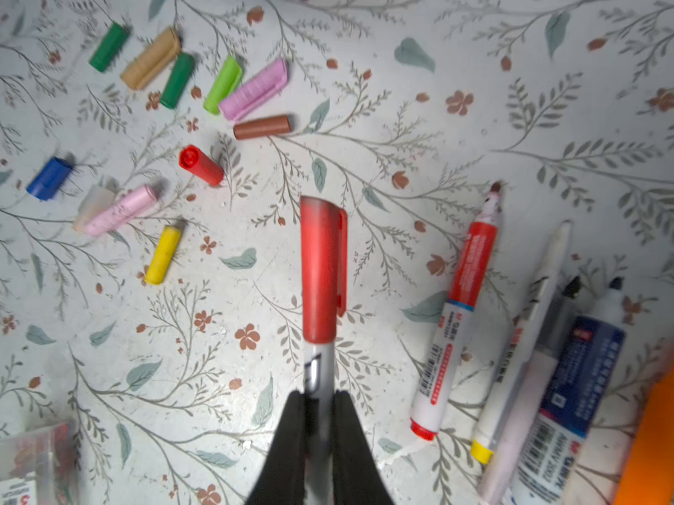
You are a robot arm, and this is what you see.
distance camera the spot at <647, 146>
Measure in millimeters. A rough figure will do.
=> 169 millimeters
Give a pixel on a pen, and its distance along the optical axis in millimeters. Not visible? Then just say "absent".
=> <319, 371>, 85 millimeters
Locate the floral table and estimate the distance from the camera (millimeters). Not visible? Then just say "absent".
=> <413, 144>, 188 millimeters
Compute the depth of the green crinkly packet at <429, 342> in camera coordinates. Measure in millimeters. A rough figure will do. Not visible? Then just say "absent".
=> absent
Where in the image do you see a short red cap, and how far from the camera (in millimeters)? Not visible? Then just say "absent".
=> <200, 165>, 179 millimeters
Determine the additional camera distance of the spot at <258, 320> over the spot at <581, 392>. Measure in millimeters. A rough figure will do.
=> 45 millimeters
